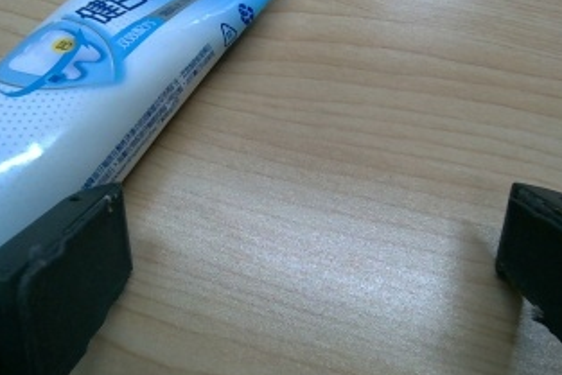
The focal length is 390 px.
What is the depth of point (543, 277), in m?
0.074
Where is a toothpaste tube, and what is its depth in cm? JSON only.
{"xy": [49, 128], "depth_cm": 8.6}
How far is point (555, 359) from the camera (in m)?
0.090
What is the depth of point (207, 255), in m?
0.101
